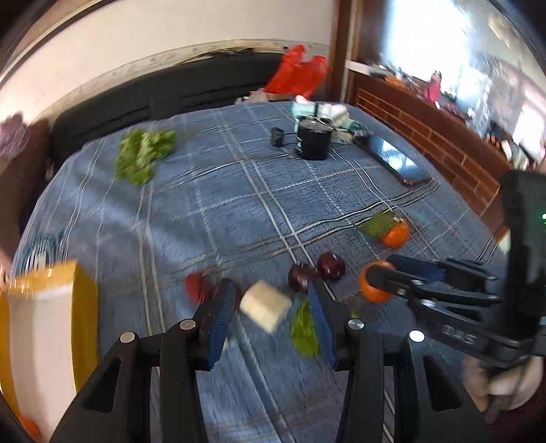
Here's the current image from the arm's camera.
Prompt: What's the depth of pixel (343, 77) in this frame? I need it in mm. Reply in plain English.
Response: 1153 mm from the camera.

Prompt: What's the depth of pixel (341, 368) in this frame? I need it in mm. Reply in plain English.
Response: 62 mm from the camera.

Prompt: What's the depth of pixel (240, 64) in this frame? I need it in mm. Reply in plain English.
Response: 1036 mm from the camera.

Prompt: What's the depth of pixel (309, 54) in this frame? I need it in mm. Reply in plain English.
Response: 1228 mm from the camera.

